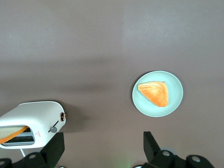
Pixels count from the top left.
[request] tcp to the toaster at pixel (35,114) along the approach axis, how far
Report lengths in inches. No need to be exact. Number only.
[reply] 13
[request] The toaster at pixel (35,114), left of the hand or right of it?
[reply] left
